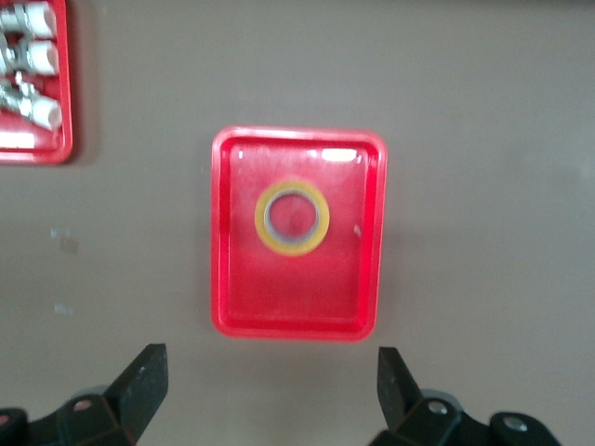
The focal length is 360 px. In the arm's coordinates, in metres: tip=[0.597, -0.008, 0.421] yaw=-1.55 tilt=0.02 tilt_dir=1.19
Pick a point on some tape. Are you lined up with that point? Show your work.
Tape: pixel (291, 217)
Where the gripper would land: (295, 232)
Offset right in the picture ~ -0.005 m
Offset up in the picture ~ 0.024 m
Picture right, in the arm's axes = (cos(yaw), sin(yaw)) = (cos(-1.55), sin(-1.55)) = (0.021, -1.000)
Picture up, in the arm's axes = (-sin(yaw), cos(yaw)) = (1.000, 0.021)
Move = offset right * picture right + offset up * picture up = -0.005 * (0.021, -1.000) + 0.024 * (1.000, 0.021) = (0.024, 0.006) m
New position = tip + move = (0.597, -0.008) + (0.024, 0.006) = (0.621, -0.002) m
Distance to move = sqrt(0.024**2 + 0.006**2) = 0.025 m
Lined up (within 0.02 m)? 0.025 >= 0.02, so no
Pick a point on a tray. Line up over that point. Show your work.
Tray: pixel (297, 301)
Where the gripper would land: (295, 232)
Offset right in the picture ~ 0.002 m
Offset up in the picture ~ -0.117 m
Picture right, in the arm's axes = (cos(yaw), sin(yaw)) = (cos(-1.55), sin(-1.55)) = (0.021, -1.000)
Picture up, in the arm's axes = (-sin(yaw), cos(yaw)) = (1.000, 0.021)
Move = offset right * picture right + offset up * picture up = 0.002 * (0.021, -1.000) + (-0.117) * (1.000, 0.021) = (-0.117, -0.004) m
New position = tip + move = (0.597, -0.008) + (-0.117, -0.004) = (0.480, -0.012) m
Distance to move = sqrt((-0.117)**2 + (-0.004)**2) = 0.117 m
Lined up to begin with (within 0.02 m)? 0.117 >= 0.02, so no
